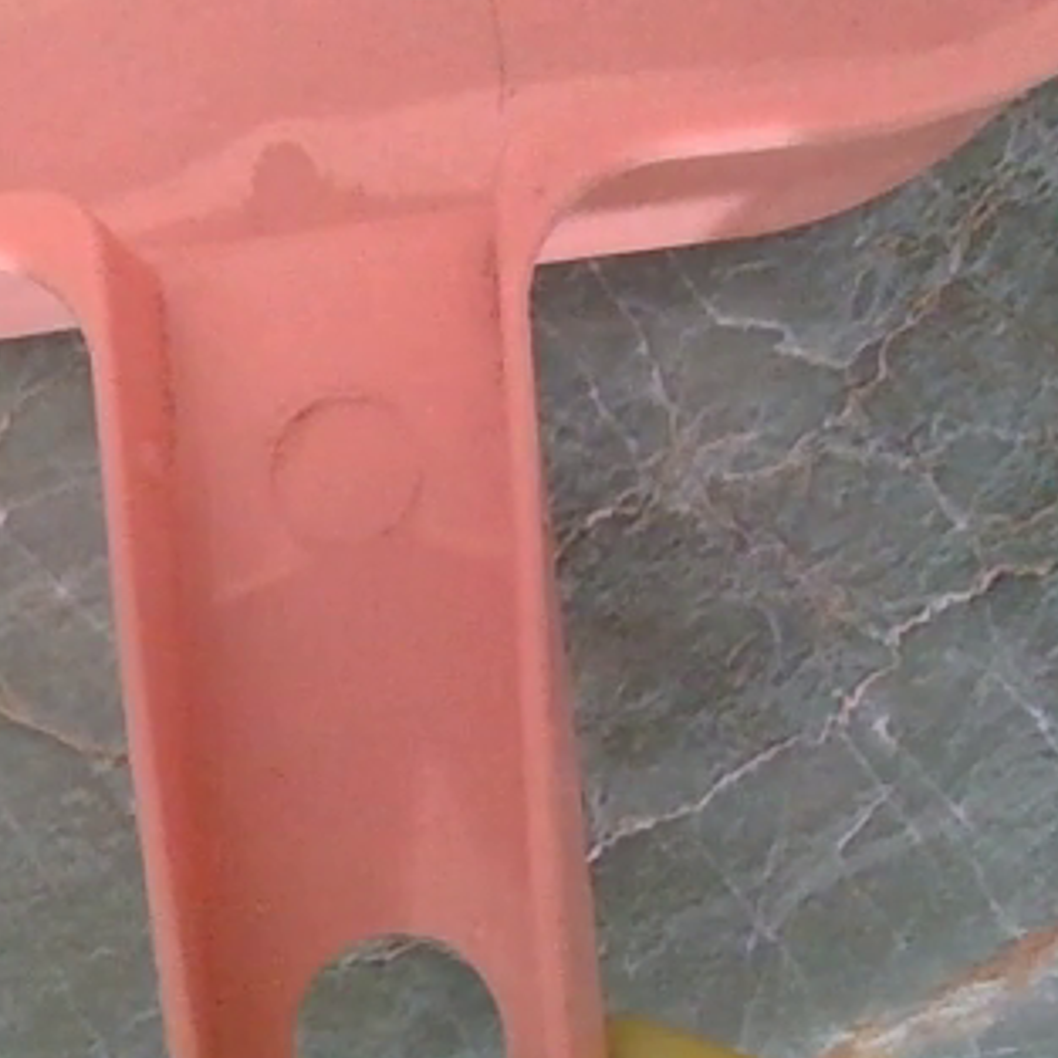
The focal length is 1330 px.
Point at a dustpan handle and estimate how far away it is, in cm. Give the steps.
Pixel: (349, 714)
Edges: (146, 856), (579, 811)
Span in pixels = √((579 - 146)² + (856 - 811)²) = 435 px
Physical span ≈ 2.5 cm
Distance from the camera = focal length × physical span / span in pixels = 1330 × 2.5 / 435 = 7.6 cm
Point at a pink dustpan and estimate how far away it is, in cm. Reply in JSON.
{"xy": [251, 89], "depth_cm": 11.5}
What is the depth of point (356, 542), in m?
0.08
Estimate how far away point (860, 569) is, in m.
0.12
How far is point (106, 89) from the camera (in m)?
0.12
